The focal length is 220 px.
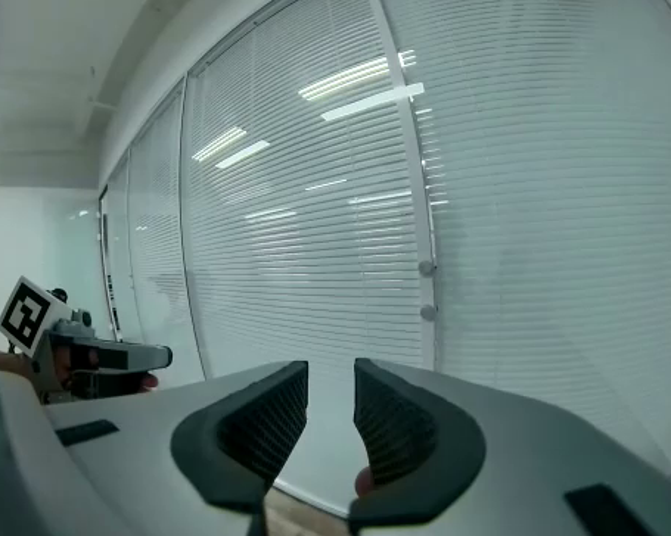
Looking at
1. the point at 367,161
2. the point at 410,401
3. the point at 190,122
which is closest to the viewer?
the point at 410,401

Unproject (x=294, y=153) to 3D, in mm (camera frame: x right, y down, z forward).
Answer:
(-141, -388, 691)

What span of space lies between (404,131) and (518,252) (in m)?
0.427

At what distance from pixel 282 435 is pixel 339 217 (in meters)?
0.609

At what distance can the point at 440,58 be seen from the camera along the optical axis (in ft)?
1.444

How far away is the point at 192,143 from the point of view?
0.973m

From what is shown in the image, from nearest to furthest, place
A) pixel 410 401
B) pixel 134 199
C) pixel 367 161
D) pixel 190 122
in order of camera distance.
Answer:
pixel 410 401 < pixel 367 161 < pixel 190 122 < pixel 134 199

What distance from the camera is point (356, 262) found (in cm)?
64.8

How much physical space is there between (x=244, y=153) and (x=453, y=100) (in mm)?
770

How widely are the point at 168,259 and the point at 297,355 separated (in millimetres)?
1037

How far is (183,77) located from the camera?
3.238 ft

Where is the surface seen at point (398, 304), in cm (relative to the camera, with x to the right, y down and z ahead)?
(17.7, 10.2, 60.8)

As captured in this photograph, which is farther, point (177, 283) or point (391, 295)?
point (177, 283)

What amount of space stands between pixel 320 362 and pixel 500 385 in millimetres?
558

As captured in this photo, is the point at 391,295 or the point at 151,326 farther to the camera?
the point at 151,326

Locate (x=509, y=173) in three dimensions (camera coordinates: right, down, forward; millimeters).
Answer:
(425, -224, 432)

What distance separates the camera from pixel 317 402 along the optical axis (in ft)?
2.544

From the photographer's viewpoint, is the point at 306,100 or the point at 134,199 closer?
the point at 306,100

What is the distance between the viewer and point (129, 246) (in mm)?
1624

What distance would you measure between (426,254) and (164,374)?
2203 mm

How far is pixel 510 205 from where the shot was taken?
443 millimetres

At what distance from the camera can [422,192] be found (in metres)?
0.532

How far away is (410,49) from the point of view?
46.5cm
